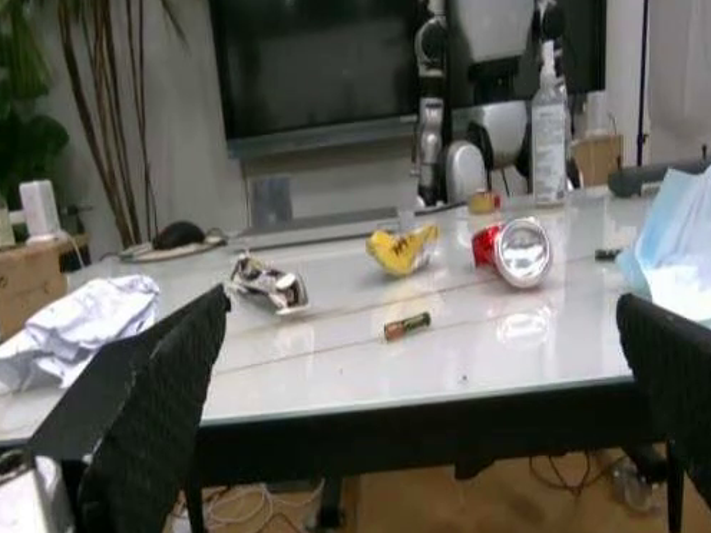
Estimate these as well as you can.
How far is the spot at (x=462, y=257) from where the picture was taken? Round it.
0.6 m

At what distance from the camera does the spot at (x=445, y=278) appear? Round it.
0.5 m

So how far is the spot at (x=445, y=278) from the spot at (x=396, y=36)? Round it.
2.1 m

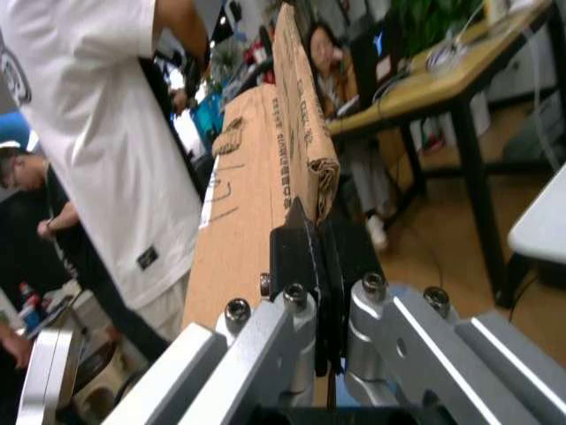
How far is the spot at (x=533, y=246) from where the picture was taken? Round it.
0.3 m

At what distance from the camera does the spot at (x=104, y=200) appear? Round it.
0.7 m

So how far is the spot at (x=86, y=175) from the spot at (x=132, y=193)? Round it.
0.1 m

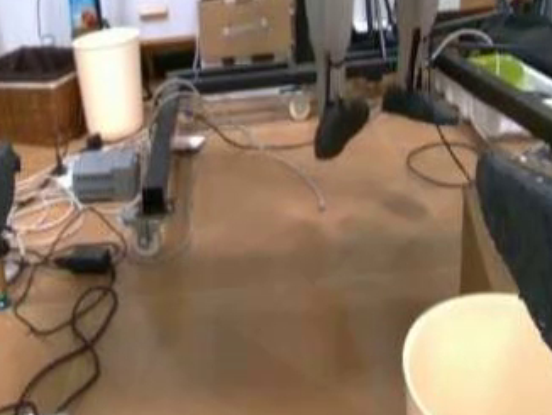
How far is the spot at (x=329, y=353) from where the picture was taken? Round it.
1.0 m

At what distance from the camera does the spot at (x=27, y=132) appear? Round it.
1.9 m

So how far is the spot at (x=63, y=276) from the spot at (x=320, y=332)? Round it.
0.6 m

